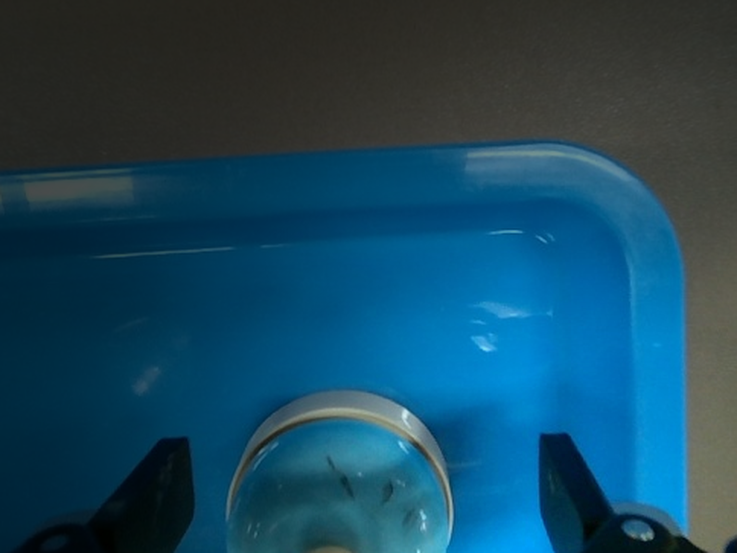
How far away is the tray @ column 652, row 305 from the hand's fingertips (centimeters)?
8.5 centimetres
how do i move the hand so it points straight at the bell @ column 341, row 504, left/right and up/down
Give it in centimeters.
left by 0.5 centimetres / down by 0.4 centimetres
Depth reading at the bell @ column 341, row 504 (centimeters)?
14.3 centimetres
